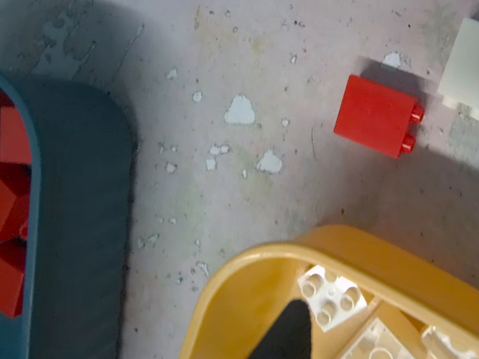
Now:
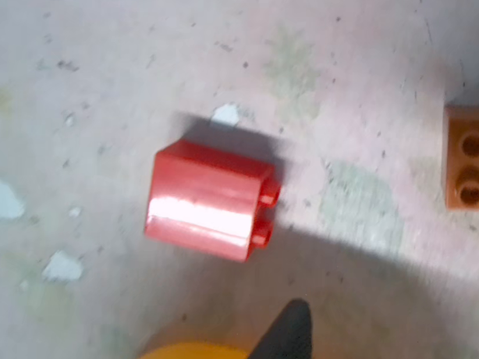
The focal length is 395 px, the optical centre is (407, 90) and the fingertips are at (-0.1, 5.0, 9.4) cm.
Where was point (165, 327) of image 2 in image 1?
[327, 217]
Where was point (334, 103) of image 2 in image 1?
[467, 55]
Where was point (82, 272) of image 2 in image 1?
[281, 167]
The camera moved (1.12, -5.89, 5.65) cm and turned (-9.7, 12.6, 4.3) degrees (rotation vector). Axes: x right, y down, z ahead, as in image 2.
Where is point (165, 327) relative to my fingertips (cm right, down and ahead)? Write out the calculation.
Same point in image 1: (327, 217)
Lens distortion: small
With the camera's turn undone = (327, 217) rotated by (9.7, -12.6, -4.3) degrees = (244, 161)
Disparity in y = 161 − 327 = -166 px
Pixels from centre = 161 − 90 = 71 px
Depth = (focal length × move down − pixels from centre × move ahead) ÷ disparity = (395 × (-5.89) − 71 × 5.65) ÷ (-166) = (-2326.55 − 401.15) ÷ (-166) = -2727.7 ÷ (-166) = 16.4 cm
Right of the camera ≈ -10.2 cm
Down from the camera ≈ 9.2 cm
Offset = (right, down, depth) − fingertips = (-10.2, 9.2, 16.4) − (-0.1, 5.0, 9.4) = (-10.1, 4.2, 7.0) cm
Between the fingers? no
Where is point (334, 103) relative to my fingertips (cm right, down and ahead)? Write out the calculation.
Same point in image 1: (467, 55)
Lens distortion: small
With the camera's turn undone = (467, 55) rotated by (9.7, -12.6, -4.3) degrees = (375, -15)
Disparity in y = -15 − 103 = -118 px
Pixels from centre = -15 − 90 = -105 px
Depth = (focal length × move down − pixels from centre × move ahead) ÷ disparity = (395 × (-5.89) − (-105) × 5.65) ÷ (-118) = (-2326.55 − (-593.25)) ÷ (-118) = -1733.3 ÷ (-118) = 14.7 cm
Right of the camera = (x − centre x) × depth ÷ focal length = (334 − 407) × 14.7 ÷ 395 = -2.7 cm
Down from the camera = (y − centre y) × depth ÷ focal length = (103 − 90) × 14.7 ÷ 395 = 0.5 cm
Offset = (right, down, depth) − fingertips = (-2.7, 0.5, 14.7) − (-0.1, 5.0, 9.4) = (-2.6, -4.5, 5.3) cm
Between the fingers? no
